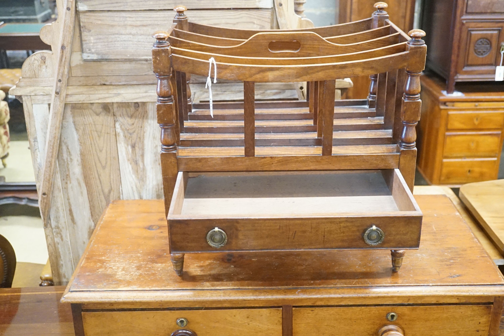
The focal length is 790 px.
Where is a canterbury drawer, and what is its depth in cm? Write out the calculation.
Position in the image: (293, 211)
Opposite edges: (168, 215), (420, 211)
Size in the image = √((420 − 168)² + (215 − 211)²) = 252 px
Physical size ≈ 46.6 cm
Depth = focal length × physical size ÷ size in the image = 790 × 46.6 ÷ 252 = 146.1 cm
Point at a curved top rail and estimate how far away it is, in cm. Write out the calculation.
Position in the image: (292, 69)
Opposite edges: (175, 69), (407, 63)
Size in the image = √((407 − 175)² + (69 − 63)²) = 232 px
Physical size ≈ 41.8 cm
Depth = focal length × physical size ÷ size in the image = 790 × 41.8 ÷ 232 = 142.3 cm
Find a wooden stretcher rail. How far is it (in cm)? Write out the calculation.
Position in the image: (250, 33)
Opposite edges: (190, 31), (371, 28)
Size in the image = √((371 − 190)² + (31 − 28)²) = 181 px
Physical size ≈ 38.3 cm
Depth = focal length × physical size ÷ size in the image = 790 × 38.3 ÷ 181 = 167.2 cm
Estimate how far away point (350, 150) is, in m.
1.521
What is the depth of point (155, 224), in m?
1.727
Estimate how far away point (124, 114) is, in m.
1.911
